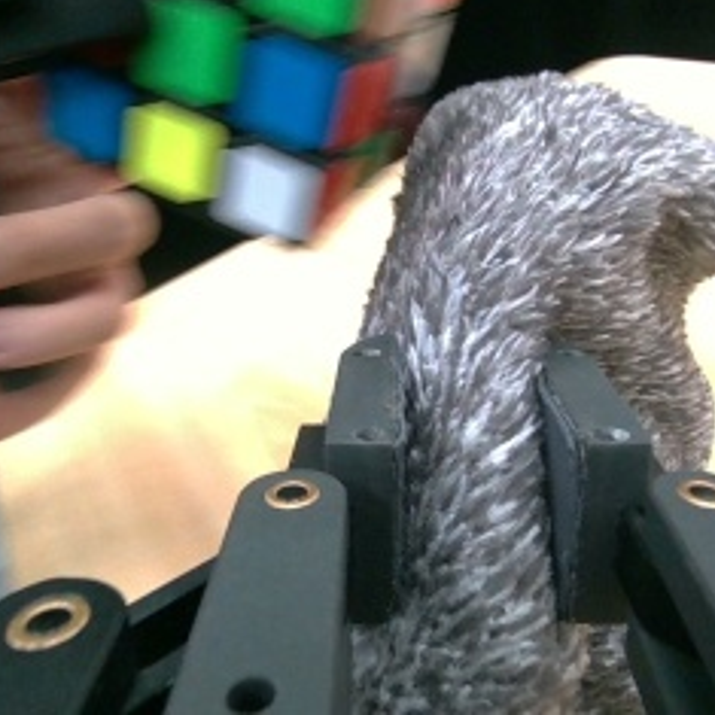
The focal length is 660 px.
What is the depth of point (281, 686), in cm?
4.7
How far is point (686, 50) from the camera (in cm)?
130.7
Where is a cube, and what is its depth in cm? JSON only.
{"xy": [247, 89], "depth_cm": 10.7}
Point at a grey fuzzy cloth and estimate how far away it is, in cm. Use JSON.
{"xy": [540, 336], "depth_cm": 9.3}
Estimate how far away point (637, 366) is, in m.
0.111
